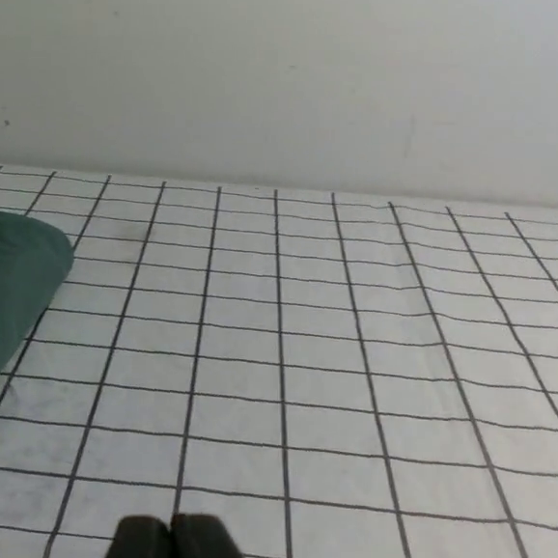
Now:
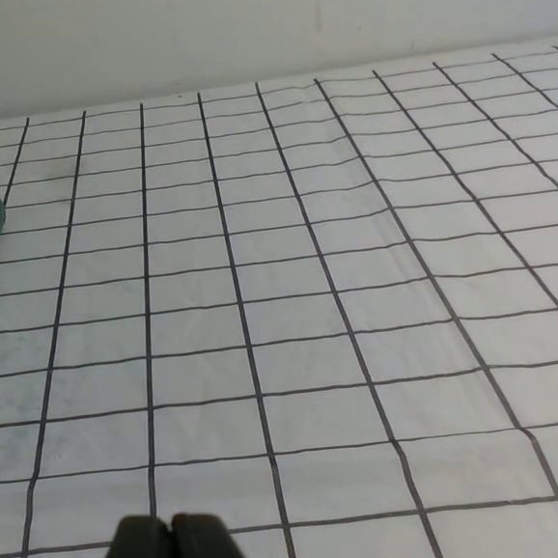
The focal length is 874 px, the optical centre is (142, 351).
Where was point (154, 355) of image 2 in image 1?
[191, 436]
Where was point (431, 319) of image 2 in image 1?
[466, 461]
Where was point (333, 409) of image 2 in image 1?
[358, 529]
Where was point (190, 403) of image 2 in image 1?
[219, 491]
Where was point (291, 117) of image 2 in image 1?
[360, 233]
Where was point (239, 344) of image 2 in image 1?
[276, 443]
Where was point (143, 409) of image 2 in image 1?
[171, 487]
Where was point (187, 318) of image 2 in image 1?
[229, 406]
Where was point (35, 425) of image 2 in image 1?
[64, 479]
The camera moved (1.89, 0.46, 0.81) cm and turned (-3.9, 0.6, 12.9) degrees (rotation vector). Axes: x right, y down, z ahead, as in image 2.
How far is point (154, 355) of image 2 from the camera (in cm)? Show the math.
Match in image 1: (191, 436)
Lens distortion: small
Without the rotation = (191, 436) rotated by (3.9, -0.6, -12.9) degrees = (193, 365)
Disparity in x = 193 - 154 = 39 px
Pixels from centre = 193 - 142 = 51 px
Depth = (focal length * move right - pixels from centre * move ahead) / disparity = (874 * 1.89 - 51 * 0.81) / 39 = (1651.86 - 41.31) / 39 = 1610.55 / 39 = 41.3 cm
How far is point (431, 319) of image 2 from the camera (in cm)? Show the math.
Match in image 1: (466, 461)
Lens distortion: small
Without the rotation = (466, 461) rotated by (3.9, -0.6, -12.9) degrees = (464, 328)
Disparity in x = 464 - 431 = 33 px
Pixels from centre = 464 - 142 = 322 px
Depth = (focal length * move right - pixels from centre * move ahead) / disparity = (874 * 1.89 - 322 * 0.81) / 33 = (1651.86 - 260.82) / 33 = 1391.04 / 33 = 42.2 cm
